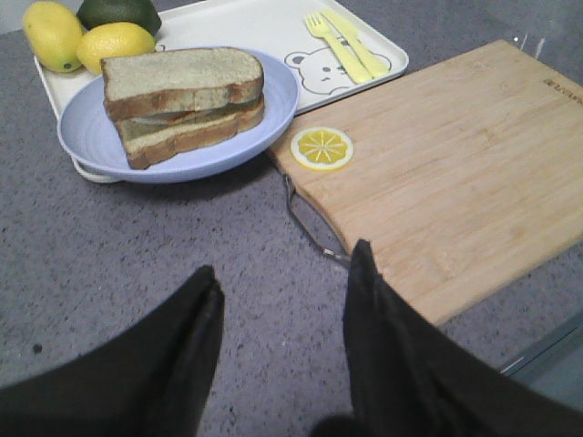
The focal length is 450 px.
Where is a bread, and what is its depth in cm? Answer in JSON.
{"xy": [187, 79], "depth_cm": 38.4}
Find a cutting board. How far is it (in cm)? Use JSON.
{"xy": [460, 186], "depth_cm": 39.5}
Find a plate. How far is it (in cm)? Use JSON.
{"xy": [87, 134], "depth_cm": 42.2}
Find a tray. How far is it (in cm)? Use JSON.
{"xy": [268, 26], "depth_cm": 59.3}
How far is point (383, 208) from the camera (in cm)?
38.3
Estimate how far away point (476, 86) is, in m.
0.484
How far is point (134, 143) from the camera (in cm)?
38.2
